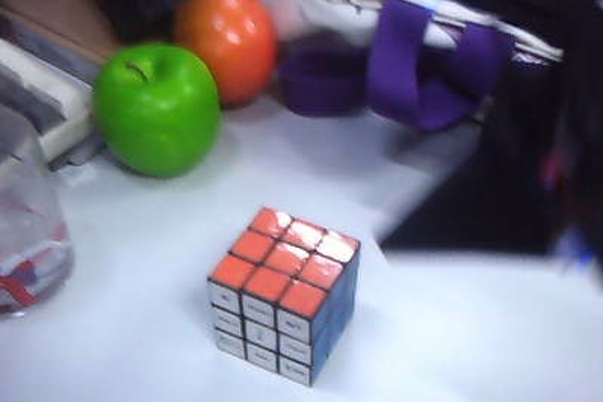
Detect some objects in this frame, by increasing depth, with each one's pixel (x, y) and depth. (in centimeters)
- rubik's cube: [283, 293], 32.4 cm
- green apple: [156, 106], 41.9 cm

